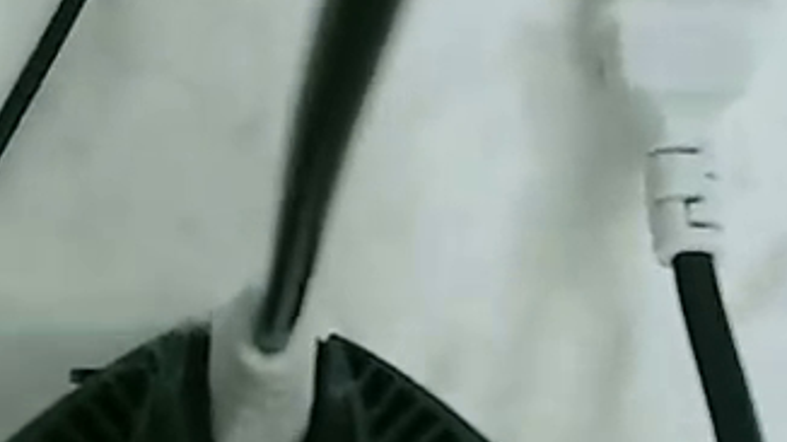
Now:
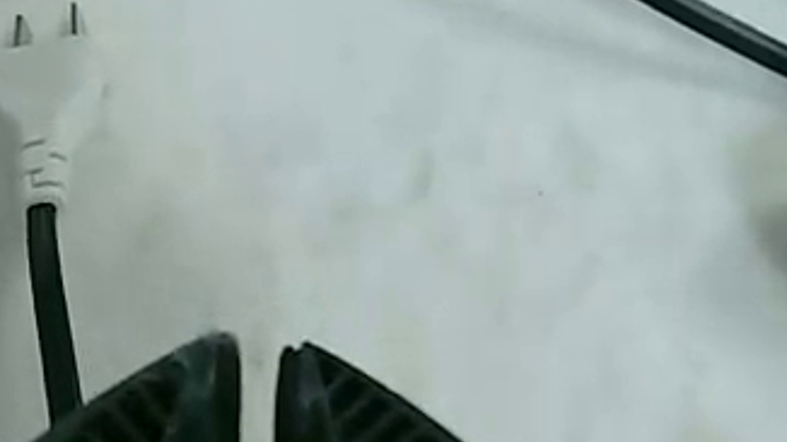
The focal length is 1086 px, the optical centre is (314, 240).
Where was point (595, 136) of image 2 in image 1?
out of view
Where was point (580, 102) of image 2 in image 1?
out of view
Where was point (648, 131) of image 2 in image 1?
out of view
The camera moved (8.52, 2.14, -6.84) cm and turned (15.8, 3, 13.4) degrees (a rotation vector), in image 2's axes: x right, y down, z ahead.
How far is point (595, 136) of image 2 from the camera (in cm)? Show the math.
In image 1: out of view, so can't triangulate
Depth ≈ 20.2 cm
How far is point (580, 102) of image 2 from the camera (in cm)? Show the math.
In image 1: out of view, so can't triangulate
Depth ≈ 20.5 cm
